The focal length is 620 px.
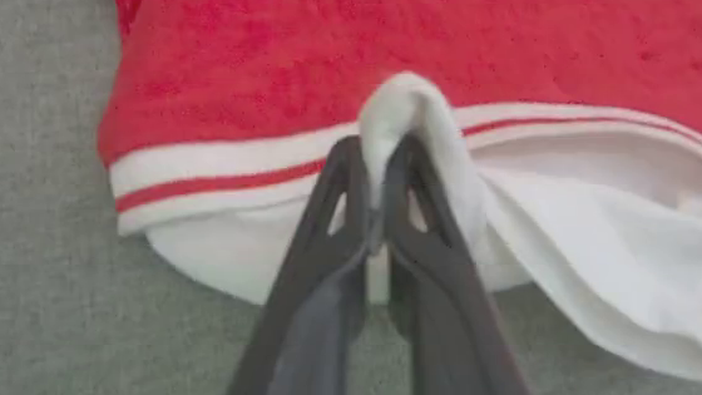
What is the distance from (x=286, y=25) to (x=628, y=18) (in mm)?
101

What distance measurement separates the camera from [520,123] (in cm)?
15.1

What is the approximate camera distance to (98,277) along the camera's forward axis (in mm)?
143

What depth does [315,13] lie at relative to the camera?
0.547 feet

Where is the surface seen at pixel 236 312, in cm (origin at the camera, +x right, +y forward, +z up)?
(-2.6, 14.4, -2.6)

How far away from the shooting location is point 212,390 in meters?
0.138

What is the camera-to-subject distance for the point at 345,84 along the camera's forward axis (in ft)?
0.519

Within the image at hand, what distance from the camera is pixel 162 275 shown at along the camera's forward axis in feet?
0.475

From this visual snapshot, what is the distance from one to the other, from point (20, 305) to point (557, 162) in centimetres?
12.9

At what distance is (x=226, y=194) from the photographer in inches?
5.60

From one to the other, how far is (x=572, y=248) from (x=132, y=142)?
104mm

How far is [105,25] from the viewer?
162mm

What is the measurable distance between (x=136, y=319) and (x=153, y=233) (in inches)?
0.75

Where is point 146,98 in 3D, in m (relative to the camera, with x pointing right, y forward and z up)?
(-0.051, 0.151, 0.025)

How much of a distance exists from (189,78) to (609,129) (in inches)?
4.15

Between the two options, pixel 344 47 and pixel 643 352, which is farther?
pixel 344 47

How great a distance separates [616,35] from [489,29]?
0.038 meters

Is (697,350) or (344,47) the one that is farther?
(344,47)

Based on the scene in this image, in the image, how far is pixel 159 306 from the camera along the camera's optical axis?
0.469 feet

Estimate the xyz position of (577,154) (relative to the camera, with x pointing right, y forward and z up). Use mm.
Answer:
(56, 150, 11)
